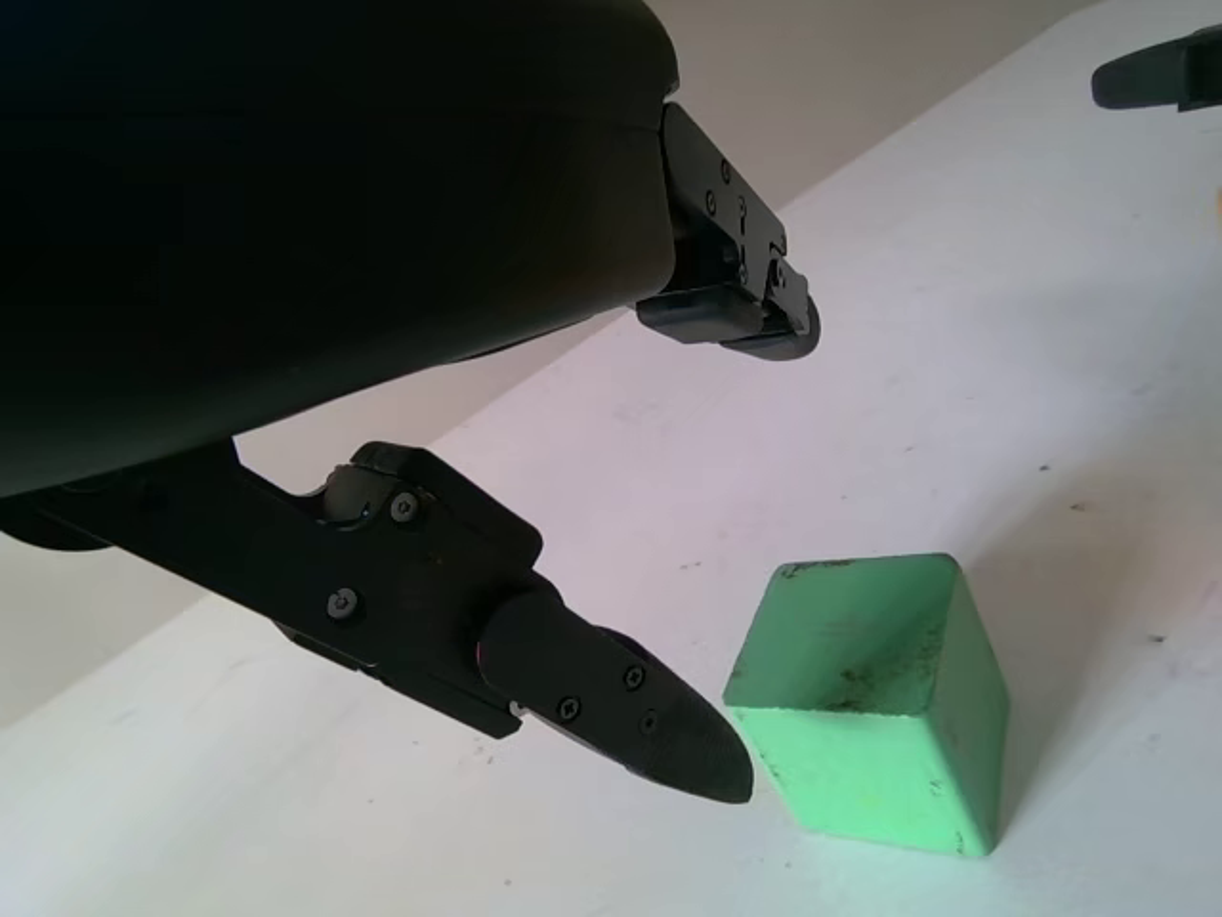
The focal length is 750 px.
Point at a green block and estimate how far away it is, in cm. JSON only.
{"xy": [867, 698], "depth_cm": 14.2}
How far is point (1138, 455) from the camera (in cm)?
21.6
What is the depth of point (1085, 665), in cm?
17.6
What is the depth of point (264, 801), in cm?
28.5
